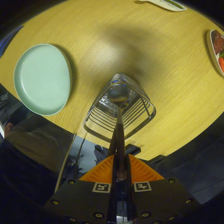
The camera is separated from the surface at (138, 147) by 13.1 inches.
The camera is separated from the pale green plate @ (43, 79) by 8.0 inches.
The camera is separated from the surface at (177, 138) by 11.9 inches.
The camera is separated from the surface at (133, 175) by 3.1 inches.
